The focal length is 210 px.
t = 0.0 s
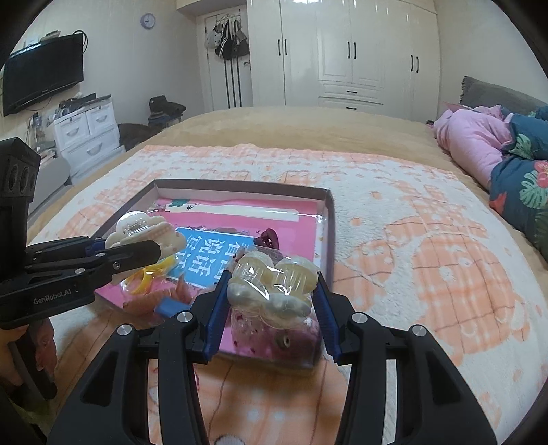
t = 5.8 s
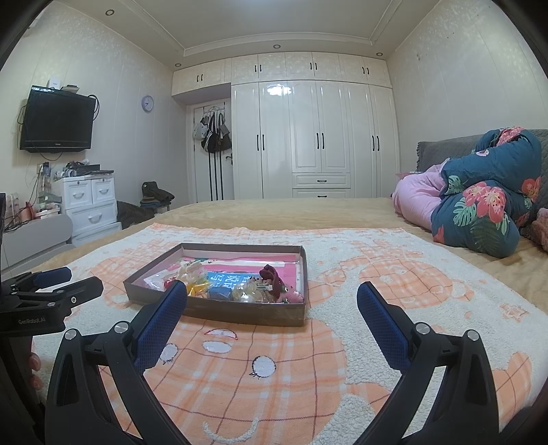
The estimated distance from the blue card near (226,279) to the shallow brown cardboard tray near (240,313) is 0.132 m.
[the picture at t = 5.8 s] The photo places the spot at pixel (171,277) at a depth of 0.344 m.
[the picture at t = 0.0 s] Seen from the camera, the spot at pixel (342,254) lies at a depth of 0.226 m.
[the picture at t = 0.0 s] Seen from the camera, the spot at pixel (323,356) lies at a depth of 0.143 m.
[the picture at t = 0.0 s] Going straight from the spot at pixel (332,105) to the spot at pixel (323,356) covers 2.571 m.
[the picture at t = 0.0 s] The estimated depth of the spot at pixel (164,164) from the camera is 0.489 m.
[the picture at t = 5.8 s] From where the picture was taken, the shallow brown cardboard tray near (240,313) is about 0.260 m away.
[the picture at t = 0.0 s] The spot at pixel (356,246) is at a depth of 0.234 m.
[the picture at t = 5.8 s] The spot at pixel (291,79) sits 2.406 m from the camera.
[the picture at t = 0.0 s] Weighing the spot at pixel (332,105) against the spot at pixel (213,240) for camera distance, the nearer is the spot at pixel (213,240).
